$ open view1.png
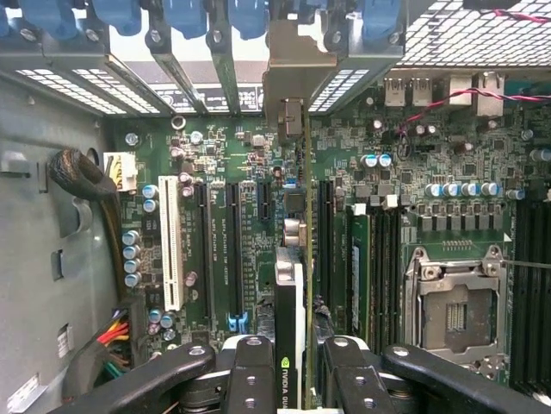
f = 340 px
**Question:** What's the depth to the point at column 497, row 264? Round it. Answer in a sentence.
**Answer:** Measured from the camera, the point at column 497, row 264 is 0.24 m away.

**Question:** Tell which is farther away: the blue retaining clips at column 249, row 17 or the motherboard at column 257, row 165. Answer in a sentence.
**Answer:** Measured from the camera, the farther of the blue retaining clips at column 249, row 17 and the motherboard at column 257, row 165 is the motherboard.

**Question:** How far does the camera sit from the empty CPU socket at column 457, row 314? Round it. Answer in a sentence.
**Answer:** The range from the camera to the empty CPU socket at column 457, row 314 is 0.24 m.

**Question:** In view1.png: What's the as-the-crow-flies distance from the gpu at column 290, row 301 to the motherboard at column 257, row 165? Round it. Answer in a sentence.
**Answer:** The straight-line distance between the gpu at column 290, row 301 and the motherboard at column 257, row 165 is 0.12 m.

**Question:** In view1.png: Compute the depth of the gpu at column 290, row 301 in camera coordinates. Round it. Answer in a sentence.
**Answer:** The camera is separated from the gpu at column 290, row 301 by 0.12 m.

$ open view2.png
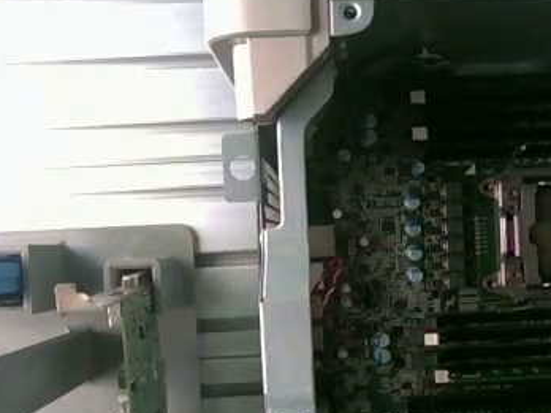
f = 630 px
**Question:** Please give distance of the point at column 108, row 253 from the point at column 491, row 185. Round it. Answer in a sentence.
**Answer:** The Euclidean distance from the point at column 108, row 253 to the point at column 491, row 185 measures 0.23 m.

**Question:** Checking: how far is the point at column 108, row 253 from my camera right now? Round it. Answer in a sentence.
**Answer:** The point at column 108, row 253 appears at a camera distance of 0.38 m.

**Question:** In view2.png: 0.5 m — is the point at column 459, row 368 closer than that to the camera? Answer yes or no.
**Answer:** yes

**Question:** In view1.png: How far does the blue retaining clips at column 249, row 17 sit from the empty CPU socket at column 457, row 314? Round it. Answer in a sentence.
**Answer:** The vector from the empty CPU socket at column 457, row 314 to the blue retaining clips at column 249, row 17 has a length of 0.24 m.

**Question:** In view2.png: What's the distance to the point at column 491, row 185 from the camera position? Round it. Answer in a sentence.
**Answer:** Along the camera's viewing axis, the point at column 491, row 185 is 0.35 m out.

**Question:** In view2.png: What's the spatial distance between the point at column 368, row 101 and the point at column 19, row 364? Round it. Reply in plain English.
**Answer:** Straight-line distance, the point at column 368, row 101 to the point at column 19, row 364: 0.22 m.

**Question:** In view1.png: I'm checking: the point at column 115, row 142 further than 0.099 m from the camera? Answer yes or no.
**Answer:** yes

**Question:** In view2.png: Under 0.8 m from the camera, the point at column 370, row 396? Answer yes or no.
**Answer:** yes

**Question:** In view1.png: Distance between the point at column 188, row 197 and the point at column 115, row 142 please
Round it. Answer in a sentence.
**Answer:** Between the point at column 188, row 197 and the point at column 115, row 142, the distance is 0.06 m.

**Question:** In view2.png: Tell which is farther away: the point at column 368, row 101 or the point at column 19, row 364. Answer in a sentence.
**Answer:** For the point at column 368, row 101 versus the point at column 19, row 364, the deeper object is the point at column 368, row 101.

